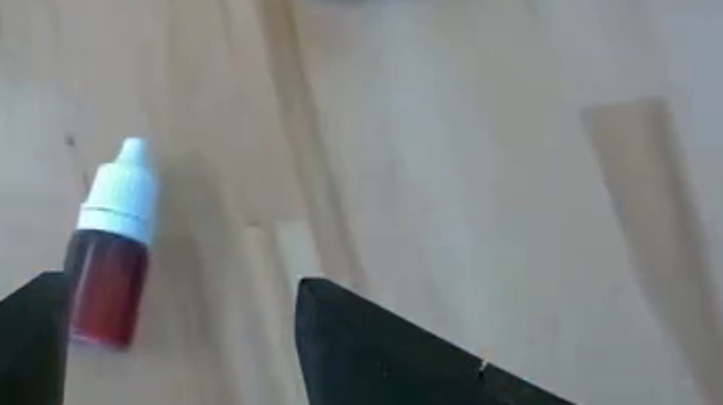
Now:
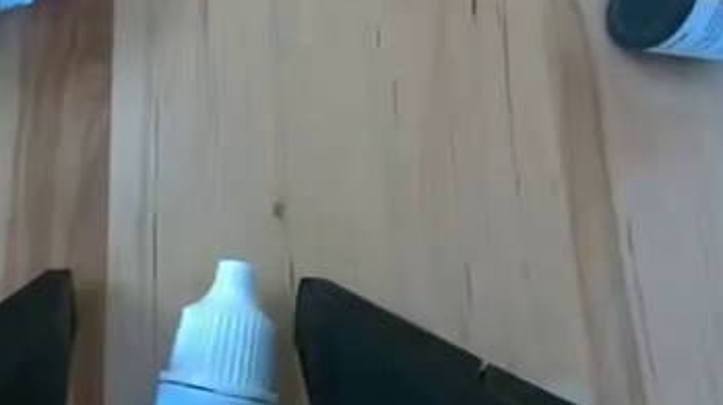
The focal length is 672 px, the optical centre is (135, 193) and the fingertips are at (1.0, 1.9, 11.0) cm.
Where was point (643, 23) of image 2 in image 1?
out of view
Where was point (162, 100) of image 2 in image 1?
out of view
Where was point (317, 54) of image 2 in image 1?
[84, 25]
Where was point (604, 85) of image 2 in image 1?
[296, 13]
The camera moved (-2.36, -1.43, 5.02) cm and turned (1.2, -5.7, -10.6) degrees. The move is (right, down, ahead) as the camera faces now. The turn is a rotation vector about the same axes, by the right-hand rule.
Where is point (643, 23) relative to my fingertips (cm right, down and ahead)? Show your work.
Match in image 1: out of view, so can't triangulate
Depth by eye ≈ 13.2 cm
Right of the camera = (x - centre x) * depth / focal length = (643 - 135) * 13.2 / 672 = 10.0 cm
Down from the camera = (y - centre y) * depth / focal length = (23 - 193) * 13.2 / 672 = -3.3 cm
Offset = (right, down, depth) - fingertips = (10.0, -3.3, 13.2) - (1.0, 1.9, 11.0) = (9.0, -5.2, 2.2) cm
Is that point where the fingertips would close? no
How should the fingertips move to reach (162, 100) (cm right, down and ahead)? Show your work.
Match in image 1: out of view, so can't triangulate
Depth by eye ≈ 12.6 cm
Right of the camera = (x - centre x) * depth / focal length = (162 - 135) * 12.6 / 672 = 0.5 cm
Down from the camera = (y - centre y) * depth / focal length = (100 - 193) * 12.6 / 672 = -1.7 cm
Offset = (right, down, depth) - fingertips = (0.5, -1.7, 12.6) - (1.0, 1.9, 11.0) = (-0.5, -3.6, 1.6) cm
Is that point where the fingertips would close? no
